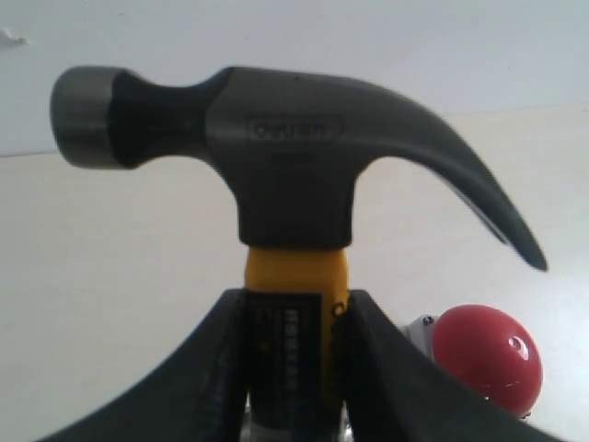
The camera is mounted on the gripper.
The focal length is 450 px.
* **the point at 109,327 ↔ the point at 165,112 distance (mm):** 300
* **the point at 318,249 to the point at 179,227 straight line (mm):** 334
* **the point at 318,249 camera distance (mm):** 93
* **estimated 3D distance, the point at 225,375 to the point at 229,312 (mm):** 19
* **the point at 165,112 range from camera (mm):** 88
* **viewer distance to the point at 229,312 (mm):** 99
